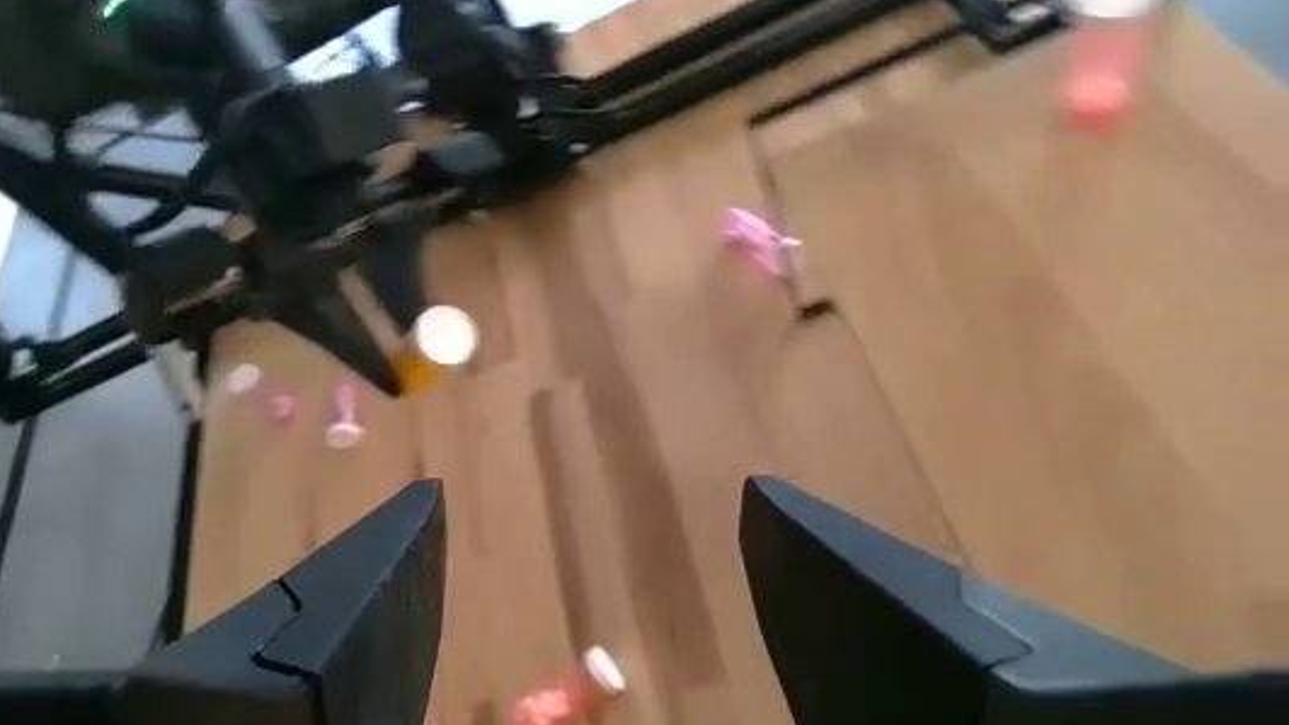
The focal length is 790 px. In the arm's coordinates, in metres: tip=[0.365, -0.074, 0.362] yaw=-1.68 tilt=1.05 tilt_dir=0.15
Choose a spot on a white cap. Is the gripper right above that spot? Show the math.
White cap: at (444, 326)
Spot straight below the gripper: below the image
Offset right in the image ≈ -0.114 m
Offset up in the image ≈ 0.173 m
Image right, in the arm's axes = (cos(yaw), sin(yaw)) = (cos(-1.68), sin(-1.68)) = (-0.109, -0.994)
Image up, in the arm's axes = (-sin(yaw), cos(yaw)) = (0.994, -0.109)
Move = offset right × image right + offset up × image up = -0.114 × (-0.109, -0.994) + 0.173 × (0.994, -0.109) = (0.184, 0.094) m
New position = tip + move = (0.365, -0.074) + (0.184, 0.094) = (0.549, 0.020) m
Length of the move = √(0.184² + 0.094²) = 0.207 m
Lined up (within 0.02 m)? 0.207 ≥ 0.02, so no
